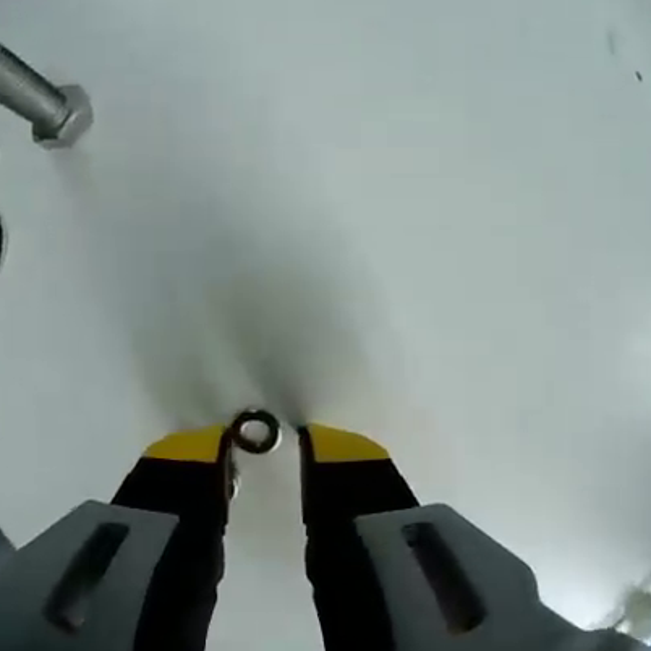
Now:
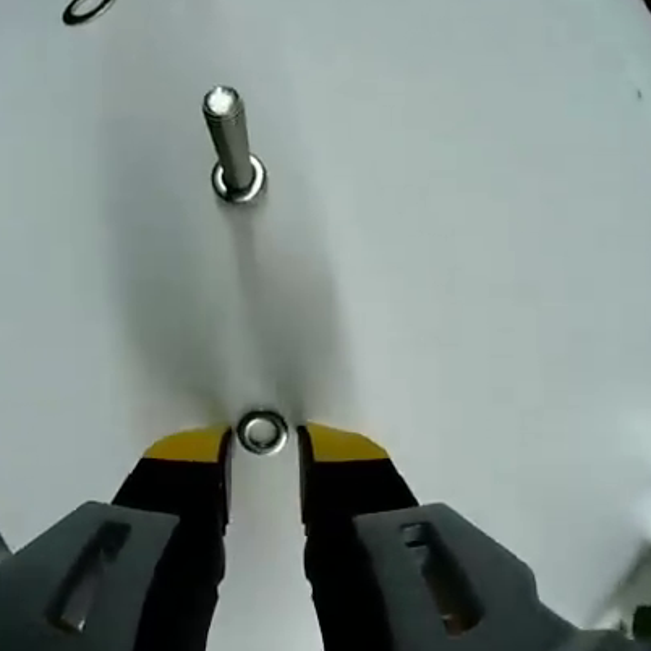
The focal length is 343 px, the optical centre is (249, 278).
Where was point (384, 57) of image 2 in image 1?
[335, 253]
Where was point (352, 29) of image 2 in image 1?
[285, 219]
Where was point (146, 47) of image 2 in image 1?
[66, 317]
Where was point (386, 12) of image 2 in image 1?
[325, 153]
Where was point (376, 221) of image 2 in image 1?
hidden
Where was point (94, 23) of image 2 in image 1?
[3, 275]
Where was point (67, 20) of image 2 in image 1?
out of view
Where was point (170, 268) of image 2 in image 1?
hidden
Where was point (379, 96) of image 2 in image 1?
[337, 324]
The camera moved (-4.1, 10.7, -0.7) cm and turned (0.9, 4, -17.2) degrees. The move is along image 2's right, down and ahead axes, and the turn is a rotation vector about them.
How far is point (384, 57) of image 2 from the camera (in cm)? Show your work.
Match in image 1: (335, 253)
Lens distortion: too large to triangulate
Estimated depth: about 13.0 cm
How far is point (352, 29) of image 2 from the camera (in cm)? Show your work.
Match in image 1: (285, 219)
Lens distortion: too large to triangulate
Estimated depth: about 13.1 cm
